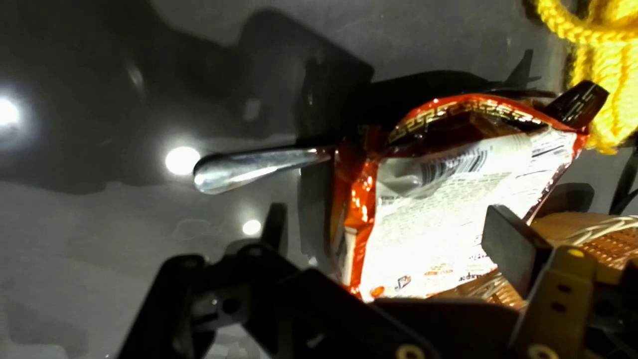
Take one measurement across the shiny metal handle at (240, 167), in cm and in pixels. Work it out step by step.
True size ≈ 6.0 cm
Opposite edges: (193, 180), (314, 147)
Size in pixels = √((314 - 193)² + (180 - 147)²) = 125 px
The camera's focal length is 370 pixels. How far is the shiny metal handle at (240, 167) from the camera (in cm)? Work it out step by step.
Distance = focal length × true size / size in pixels = 370 × 6.0 / 125 = 17.8 cm
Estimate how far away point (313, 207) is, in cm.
22.0
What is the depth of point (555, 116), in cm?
18.6
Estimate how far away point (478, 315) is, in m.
0.091
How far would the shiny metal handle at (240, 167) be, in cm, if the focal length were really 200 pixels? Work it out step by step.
Distance = focal length × true size / size in pixels = 200 × 6.0 / 125 = 9.6 cm
